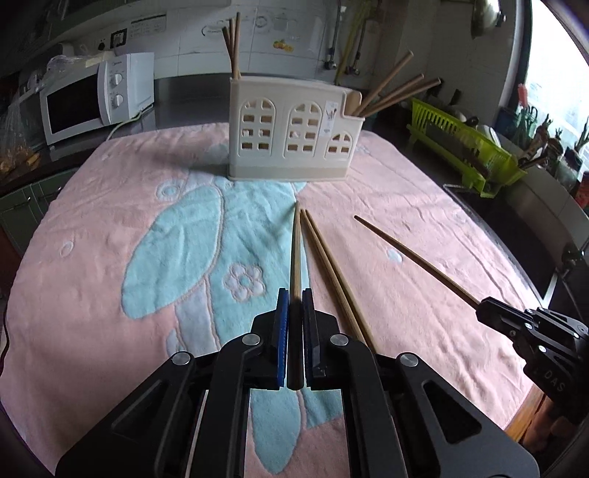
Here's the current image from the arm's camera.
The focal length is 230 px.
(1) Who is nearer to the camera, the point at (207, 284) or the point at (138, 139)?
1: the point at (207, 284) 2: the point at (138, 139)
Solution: 1
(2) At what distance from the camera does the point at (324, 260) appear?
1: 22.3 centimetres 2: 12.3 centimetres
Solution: 1
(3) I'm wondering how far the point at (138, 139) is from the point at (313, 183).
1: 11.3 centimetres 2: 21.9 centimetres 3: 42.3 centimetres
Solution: 3
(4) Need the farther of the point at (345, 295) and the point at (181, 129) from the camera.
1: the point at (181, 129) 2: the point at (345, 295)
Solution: 1
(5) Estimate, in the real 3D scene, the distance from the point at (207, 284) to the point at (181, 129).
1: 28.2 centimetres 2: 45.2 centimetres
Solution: 2
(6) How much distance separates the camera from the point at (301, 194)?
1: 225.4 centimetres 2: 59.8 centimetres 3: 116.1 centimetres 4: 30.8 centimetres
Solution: 4
